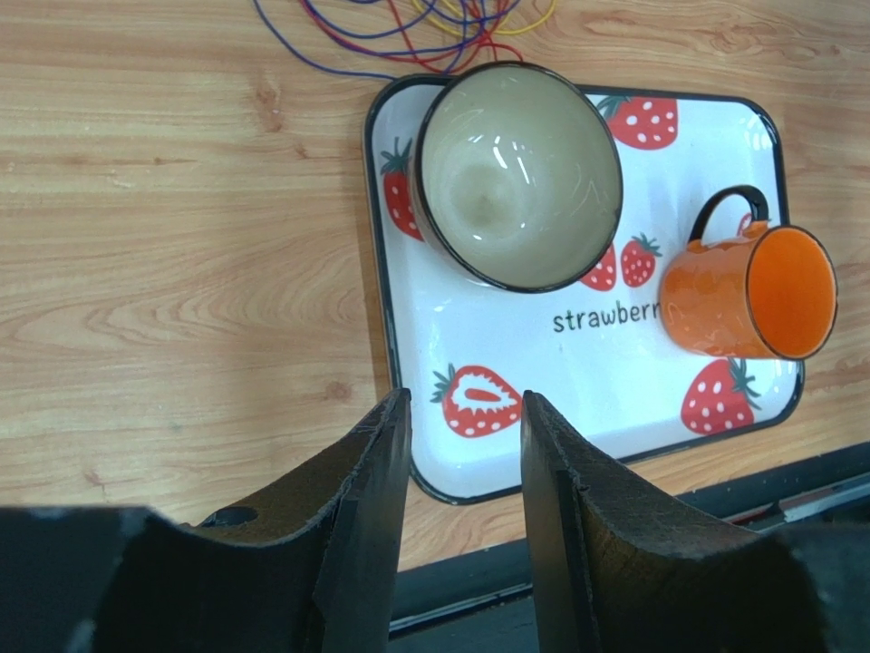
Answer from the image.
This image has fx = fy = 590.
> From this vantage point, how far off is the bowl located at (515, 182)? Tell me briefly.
The camera is separated from the bowl located at (515, 182) by 38.1 cm.
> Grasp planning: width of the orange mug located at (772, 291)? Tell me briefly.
The physical width of the orange mug located at (772, 291) comes out to 11.1 cm.
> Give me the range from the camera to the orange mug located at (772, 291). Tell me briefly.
In camera coordinates, the orange mug located at (772, 291) has a depth of 42.8 cm.
